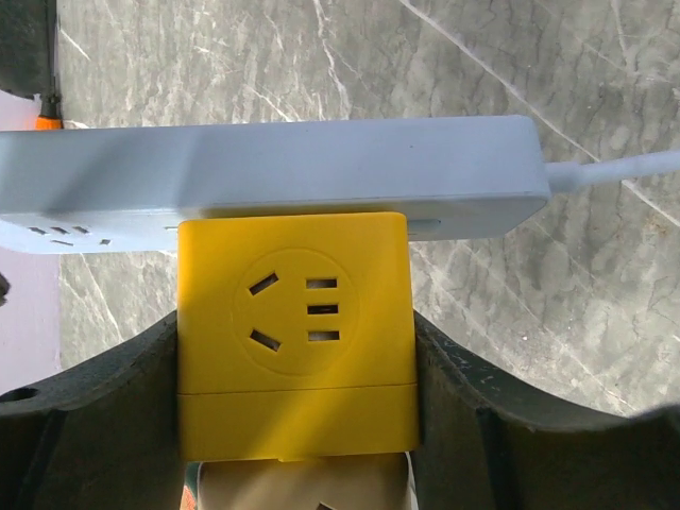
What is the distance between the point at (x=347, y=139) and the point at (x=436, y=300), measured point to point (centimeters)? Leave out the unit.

17.2

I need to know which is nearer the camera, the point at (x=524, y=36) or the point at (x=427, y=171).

point at (x=427, y=171)

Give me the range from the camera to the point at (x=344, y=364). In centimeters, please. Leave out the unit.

10.8

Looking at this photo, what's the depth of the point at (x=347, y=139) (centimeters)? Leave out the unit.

12.4

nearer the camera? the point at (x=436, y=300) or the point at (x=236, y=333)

point at (x=236, y=333)

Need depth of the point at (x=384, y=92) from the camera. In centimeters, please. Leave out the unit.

26.7

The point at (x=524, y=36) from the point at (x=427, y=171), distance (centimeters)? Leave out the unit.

14.5

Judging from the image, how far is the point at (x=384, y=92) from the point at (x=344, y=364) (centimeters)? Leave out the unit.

20.0

